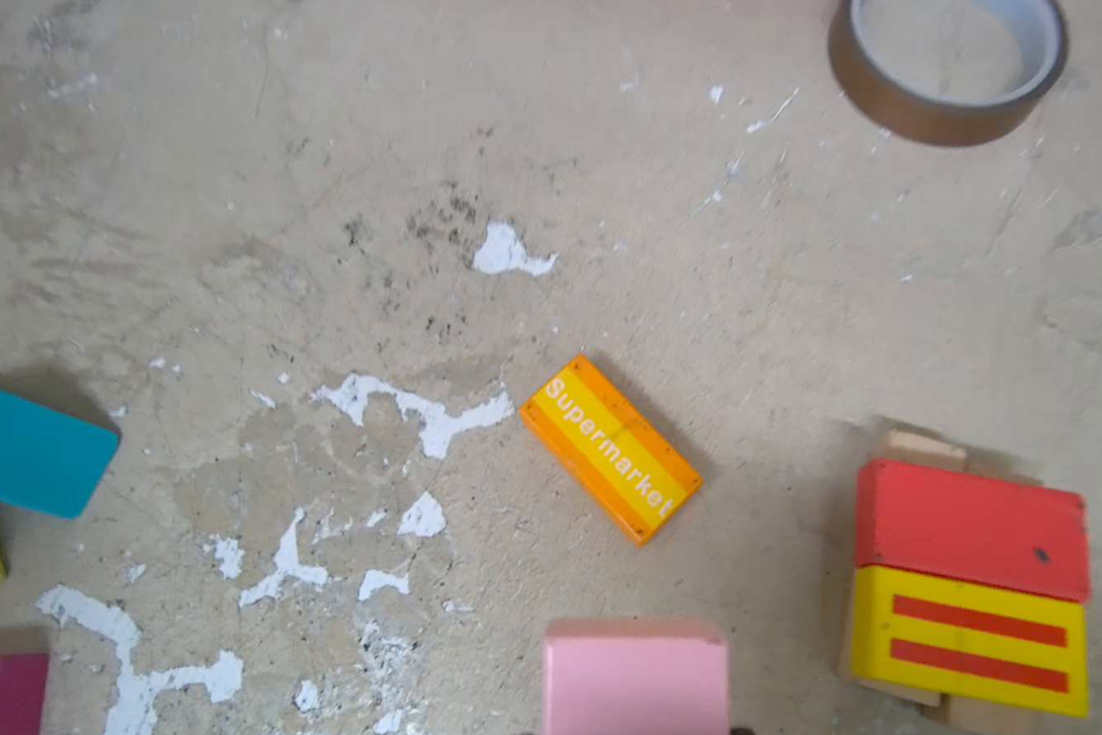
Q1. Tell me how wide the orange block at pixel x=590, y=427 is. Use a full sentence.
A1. The real-world width of the orange block at pixel x=590, y=427 is close to 2.8 cm.

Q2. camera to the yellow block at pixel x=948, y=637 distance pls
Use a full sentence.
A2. The camera is separated from the yellow block at pixel x=948, y=637 by 15.1 cm.

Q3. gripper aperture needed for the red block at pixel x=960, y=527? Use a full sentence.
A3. To fit around the red block at pixel x=960, y=527, the fingers should spread 2.8 cm.

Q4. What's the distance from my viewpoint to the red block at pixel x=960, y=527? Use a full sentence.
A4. The depth of the red block at pixel x=960, y=527 is 15.8 cm.

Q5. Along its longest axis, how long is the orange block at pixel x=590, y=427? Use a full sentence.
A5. A ruler laid along the orange block at pixel x=590, y=427 would read about 5.7 cm.

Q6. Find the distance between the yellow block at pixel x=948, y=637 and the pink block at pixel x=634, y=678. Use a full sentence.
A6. The direct distance between the yellow block at pixel x=948, y=637 and the pink block at pixel x=634, y=678 works out to 10.8 cm.

